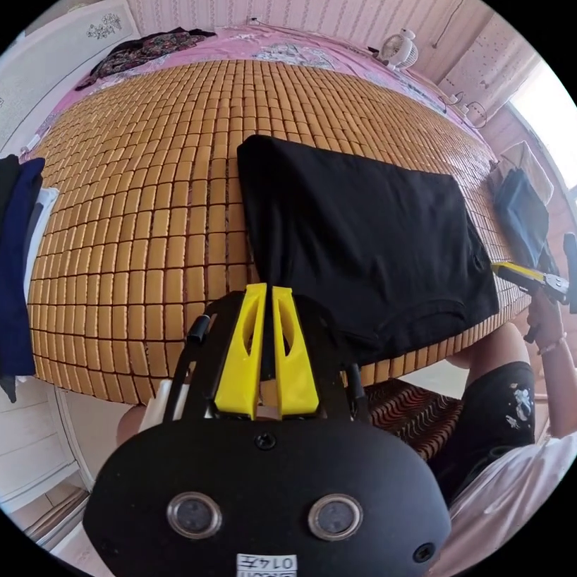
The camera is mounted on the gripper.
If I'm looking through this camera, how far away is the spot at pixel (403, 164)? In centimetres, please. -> About 33.7 cm.
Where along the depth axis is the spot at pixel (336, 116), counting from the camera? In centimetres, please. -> About 32.8 cm.
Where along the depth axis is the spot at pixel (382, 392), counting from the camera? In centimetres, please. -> About 47.5 cm.
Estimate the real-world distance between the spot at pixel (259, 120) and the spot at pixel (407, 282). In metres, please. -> About 0.365 m.
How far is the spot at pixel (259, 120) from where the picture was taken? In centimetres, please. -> About 27.6 cm.
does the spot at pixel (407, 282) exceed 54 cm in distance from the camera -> Nope.
